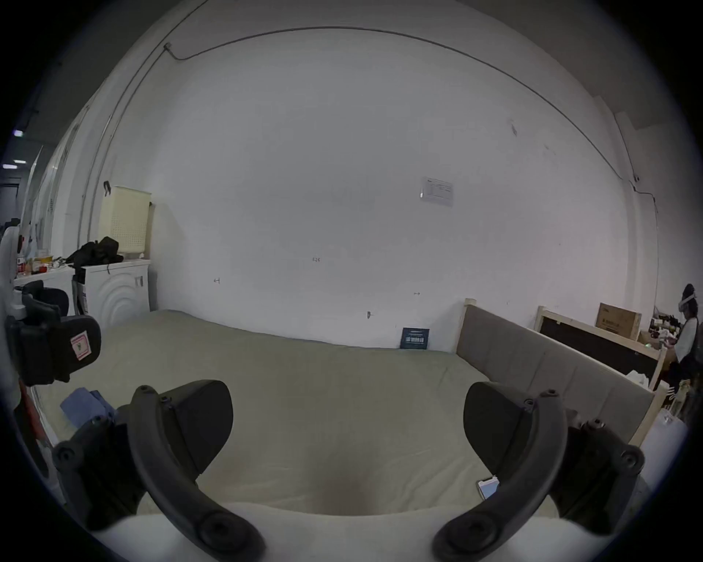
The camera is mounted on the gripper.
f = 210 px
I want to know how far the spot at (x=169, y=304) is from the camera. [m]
1.147

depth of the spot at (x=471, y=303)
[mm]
1134

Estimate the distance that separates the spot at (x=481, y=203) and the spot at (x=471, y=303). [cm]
66.2

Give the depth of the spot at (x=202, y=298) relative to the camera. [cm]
115.1

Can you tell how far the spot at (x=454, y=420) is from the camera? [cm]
53.9

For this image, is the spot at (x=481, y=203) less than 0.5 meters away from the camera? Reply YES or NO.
NO

